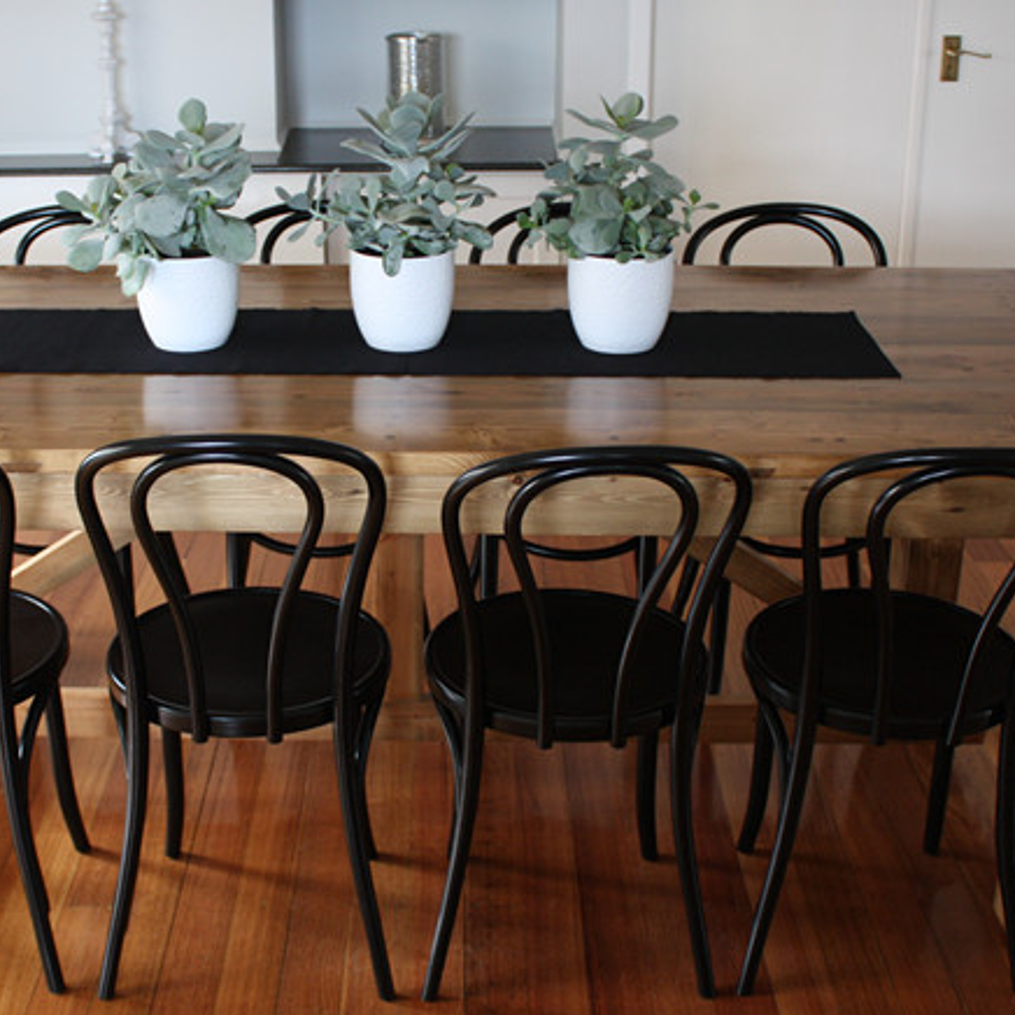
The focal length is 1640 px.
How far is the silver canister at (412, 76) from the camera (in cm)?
449.6
